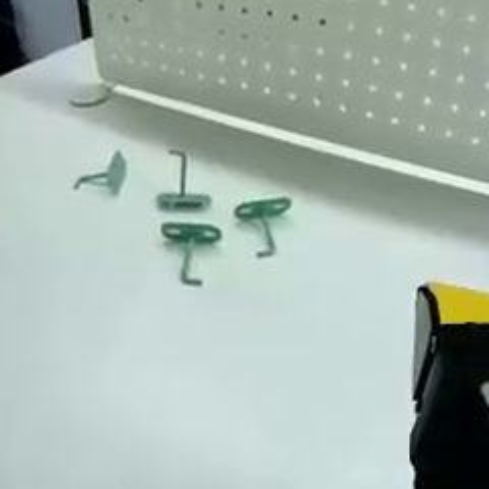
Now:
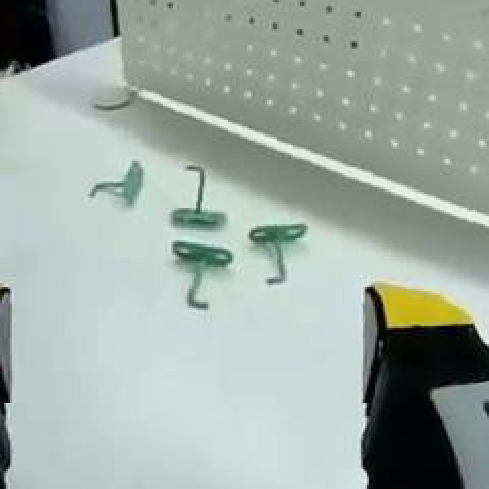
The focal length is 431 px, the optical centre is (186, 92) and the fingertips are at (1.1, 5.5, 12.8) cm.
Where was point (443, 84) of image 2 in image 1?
[412, 53]
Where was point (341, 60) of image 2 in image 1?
[310, 38]
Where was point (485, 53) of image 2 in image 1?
[451, 20]
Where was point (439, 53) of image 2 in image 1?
[405, 24]
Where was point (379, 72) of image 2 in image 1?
[349, 46]
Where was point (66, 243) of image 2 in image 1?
[53, 235]
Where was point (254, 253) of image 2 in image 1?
[241, 229]
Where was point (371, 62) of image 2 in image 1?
[340, 37]
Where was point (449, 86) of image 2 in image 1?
[418, 55]
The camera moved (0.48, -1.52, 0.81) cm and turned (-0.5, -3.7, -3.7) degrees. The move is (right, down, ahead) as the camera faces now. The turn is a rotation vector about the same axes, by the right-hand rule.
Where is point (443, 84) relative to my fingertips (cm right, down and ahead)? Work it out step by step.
Same point in image 1: (412, 53)
Lens distortion: too large to triangulate
Depth: about 29.7 cm
Right of the camera: about 20.3 cm
Down from the camera: about -0.6 cm
Offset = (right, down, depth) - fingertips = (20.3, -0.6, 29.7) - (1.1, 5.5, 12.8) = (19.2, -6.1, 16.9) cm
Would the fingertips close on that exact spot? no
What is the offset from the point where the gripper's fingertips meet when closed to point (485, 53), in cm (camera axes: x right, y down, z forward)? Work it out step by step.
Same point in image 1: (451, 20)
Lens distortion: too large to triangulate
Depth: about 26.6 cm
Right of the camera: about 22.5 cm
Down from the camera: about -2.9 cm
Offset = (right, down, depth) - fingertips = (22.5, -2.9, 26.6) - (1.1, 5.5, 12.8) = (21.4, -8.4, 13.8) cm
Would the fingertips close on that exact spot? no
